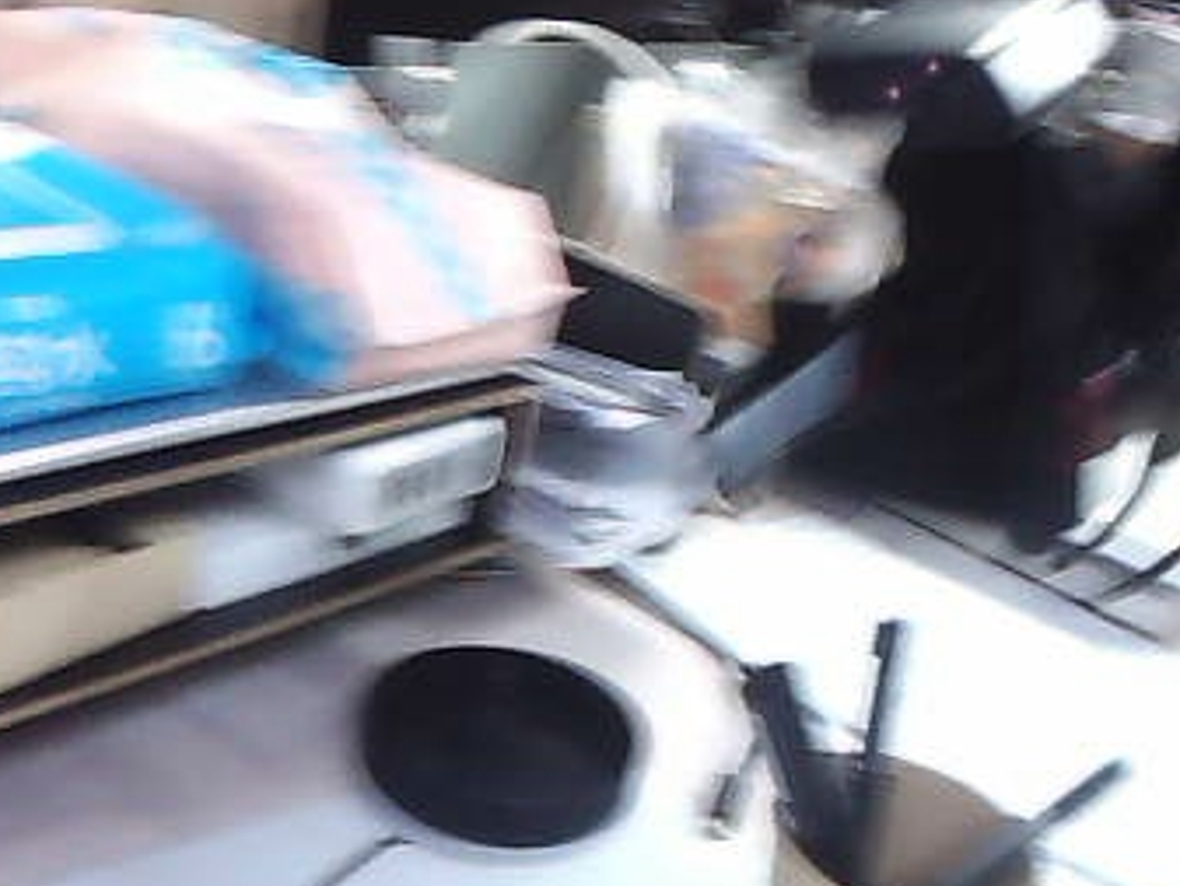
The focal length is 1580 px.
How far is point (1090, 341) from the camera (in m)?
0.377
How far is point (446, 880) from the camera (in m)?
0.496
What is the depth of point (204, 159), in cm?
50.3
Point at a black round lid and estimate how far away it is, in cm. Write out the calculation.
Location: (502, 747)
Opposite edges: (361, 712), (626, 778)
Size in the image = sqrt((626 - 361)^2 + (778 - 712)^2) = 273 px
Physical size ≈ 9.3 cm
Distance = focal length * physical size / size in the image = 1580 * 9.3 / 273 = 53.8 cm
